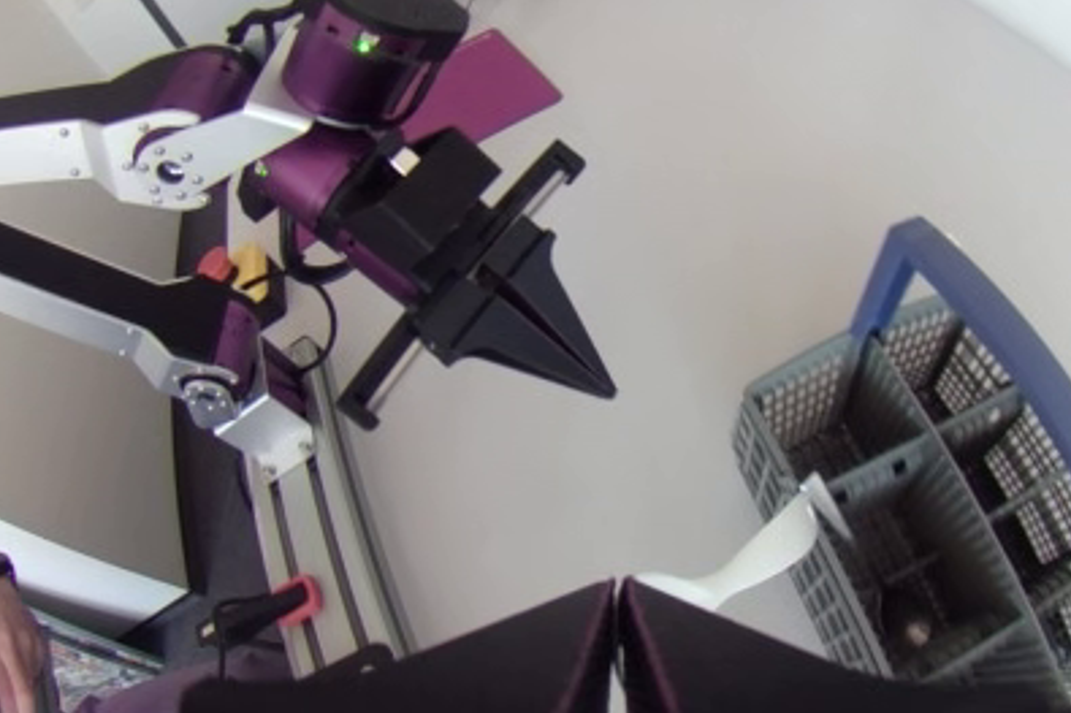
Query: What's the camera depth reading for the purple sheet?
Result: Approximately 627 millimeters.
